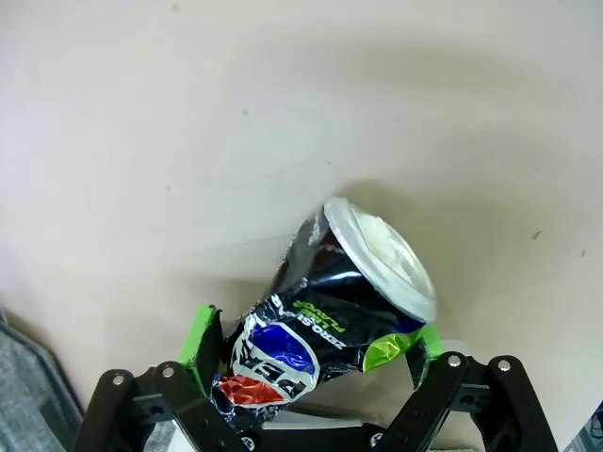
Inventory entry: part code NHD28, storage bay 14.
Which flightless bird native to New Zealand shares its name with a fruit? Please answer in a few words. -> The kiwi
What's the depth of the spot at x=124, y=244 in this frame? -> 17.1 centimeters
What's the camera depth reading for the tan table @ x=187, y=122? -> 14.4 centimeters
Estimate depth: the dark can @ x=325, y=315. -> 11.0 centimeters
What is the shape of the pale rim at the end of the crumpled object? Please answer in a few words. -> Round, like a ring
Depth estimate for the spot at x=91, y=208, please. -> 16.8 centimeters
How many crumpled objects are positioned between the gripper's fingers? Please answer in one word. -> One
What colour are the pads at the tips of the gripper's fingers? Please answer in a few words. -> Bright green
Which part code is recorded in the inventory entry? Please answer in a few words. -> NHD28
